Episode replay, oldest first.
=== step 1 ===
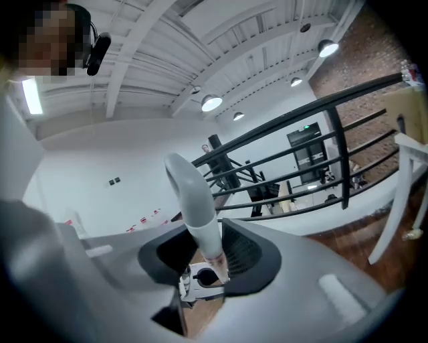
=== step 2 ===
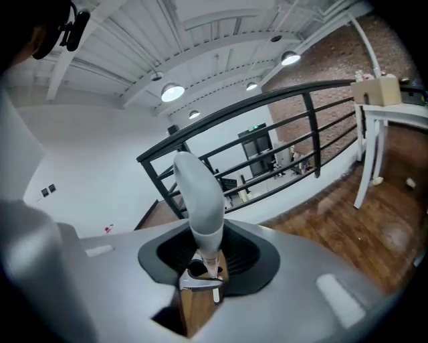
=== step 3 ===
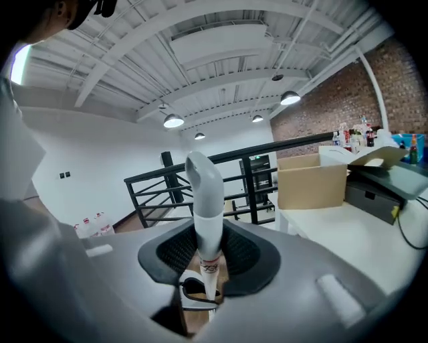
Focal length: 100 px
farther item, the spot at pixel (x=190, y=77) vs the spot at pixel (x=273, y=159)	the spot at pixel (x=273, y=159)
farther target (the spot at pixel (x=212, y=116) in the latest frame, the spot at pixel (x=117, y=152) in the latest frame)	the spot at pixel (x=212, y=116) in the latest frame
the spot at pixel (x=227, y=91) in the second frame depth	480 centimeters
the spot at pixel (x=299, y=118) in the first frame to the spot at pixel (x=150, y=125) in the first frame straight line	295 centimeters
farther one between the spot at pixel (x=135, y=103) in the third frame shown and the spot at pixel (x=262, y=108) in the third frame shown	the spot at pixel (x=262, y=108) in the third frame shown
